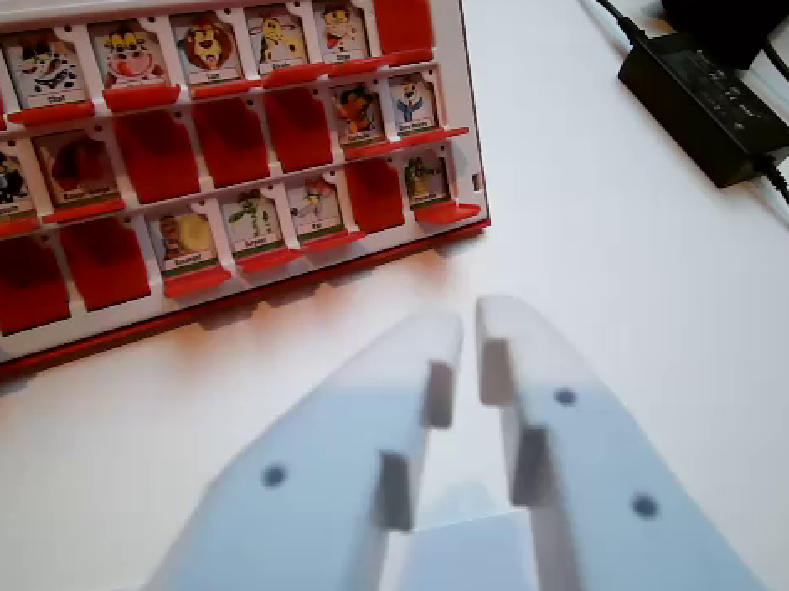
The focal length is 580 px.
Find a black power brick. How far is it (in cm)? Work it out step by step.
Location: (706, 102)
Endpoints: (636, 40), (764, 168)
Span in the image = √((764 - 636)² + (168 - 40)²) = 181 px
Physical span ≈ 12.4 cm
Distance = focal length × physical span / span in the image = 580 × 12.4 / 181 = 39.7 cm
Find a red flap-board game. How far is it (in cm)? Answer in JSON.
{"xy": [171, 138], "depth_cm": 25.0}
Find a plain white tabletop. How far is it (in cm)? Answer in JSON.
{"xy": [657, 288], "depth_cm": 33.1}
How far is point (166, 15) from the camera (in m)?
0.243
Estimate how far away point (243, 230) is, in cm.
27.8
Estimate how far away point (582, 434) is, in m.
0.073
